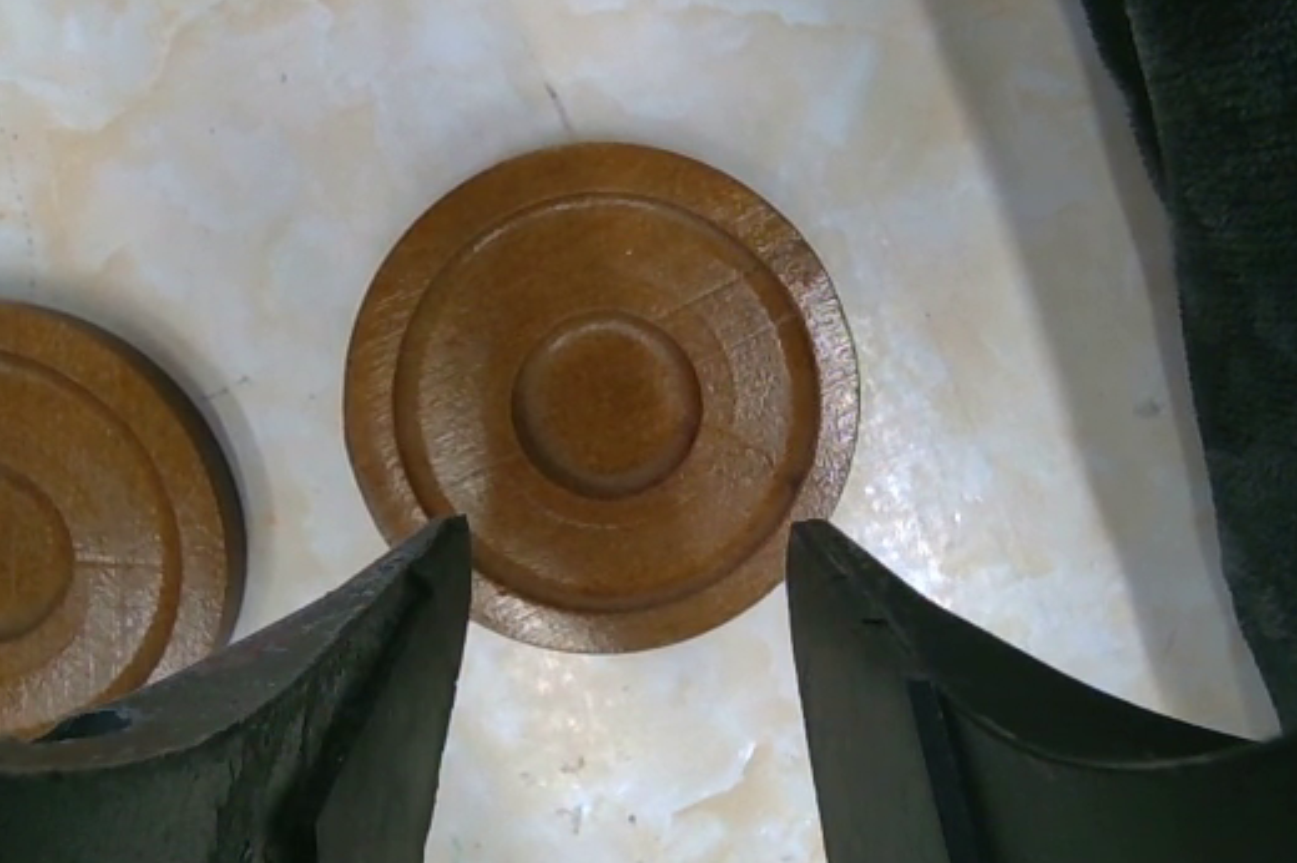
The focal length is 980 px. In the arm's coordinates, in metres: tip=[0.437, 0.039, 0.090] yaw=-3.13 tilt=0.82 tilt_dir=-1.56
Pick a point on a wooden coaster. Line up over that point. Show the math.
Wooden coaster: at (599, 355)
Where the gripper would land: (631, 485)
Offset right in the picture ~ -0.007 m
Offset up in the picture ~ 0.028 m
Picture right, in the arm's axes = (cos(yaw), sin(yaw)) = (cos(-3.13), sin(-3.13)) = (-1.000, -0.012)
Picture up, in the arm's axes = (-sin(yaw), cos(yaw)) = (0.012, -1.000)
Move = offset right * picture right + offset up * picture up = -0.007 * (-1.000, -0.012) + 0.028 * (0.012, -1.000) = (0.007, -0.028) m
Target = tip + move = (0.437, 0.039) + (0.007, -0.028) = (0.444, 0.011) m
Length of the move = sqrt(0.007**2 + (-0.028)**2) = 0.029 m
Lined up already (within 0.02 m)? 0.029 >= 0.02, so no
